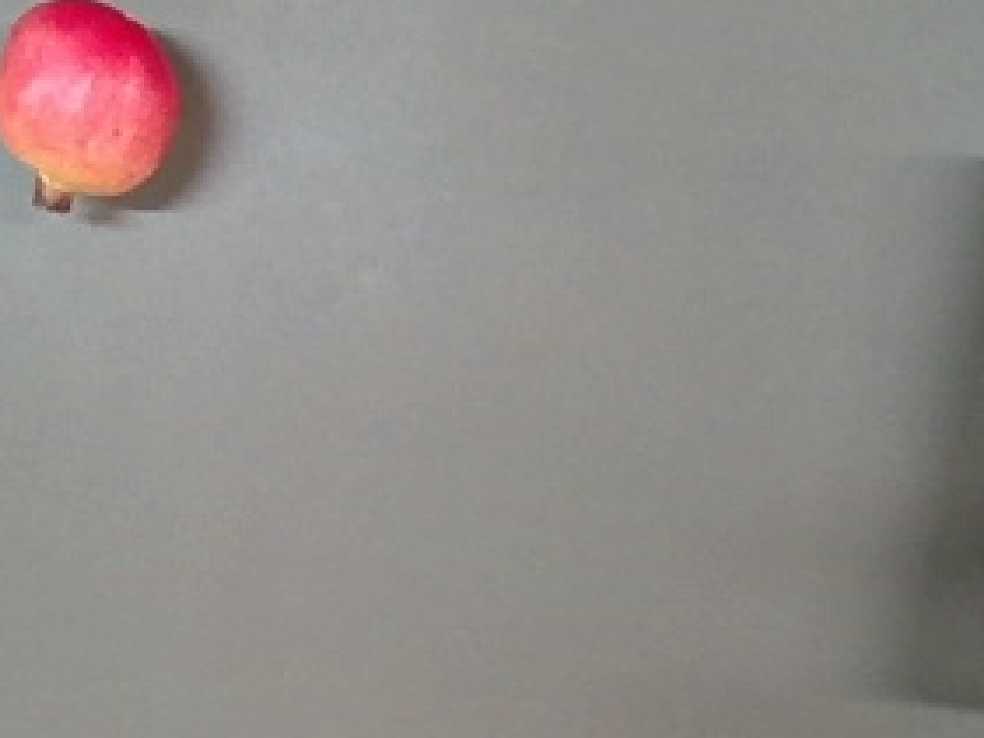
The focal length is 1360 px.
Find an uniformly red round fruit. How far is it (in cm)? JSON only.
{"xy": [82, 78], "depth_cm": 54.2}
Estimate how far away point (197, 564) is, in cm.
64.4
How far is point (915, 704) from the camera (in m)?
0.645
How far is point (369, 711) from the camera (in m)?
0.654
